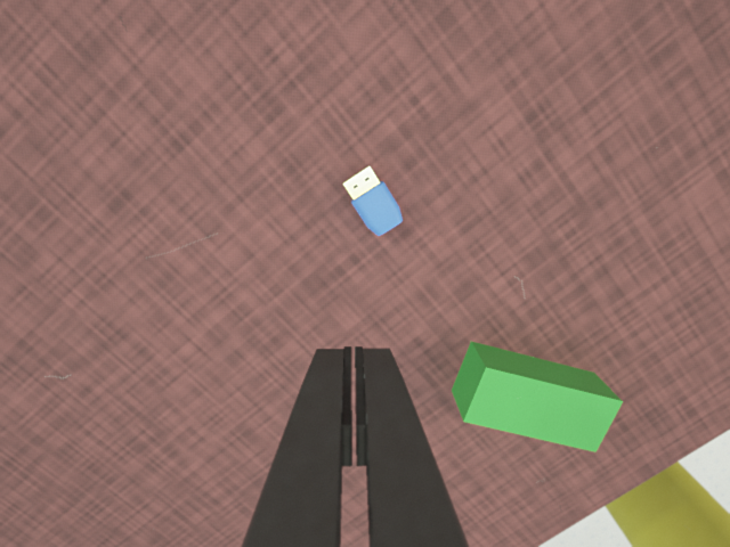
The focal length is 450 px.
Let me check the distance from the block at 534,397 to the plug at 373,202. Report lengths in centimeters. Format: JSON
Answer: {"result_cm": 12.1}
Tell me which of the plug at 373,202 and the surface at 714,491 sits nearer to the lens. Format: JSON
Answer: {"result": "plug at 373,202"}
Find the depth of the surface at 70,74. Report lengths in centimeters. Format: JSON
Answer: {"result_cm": 19.0}
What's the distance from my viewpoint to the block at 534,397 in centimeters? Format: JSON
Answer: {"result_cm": 21.6}
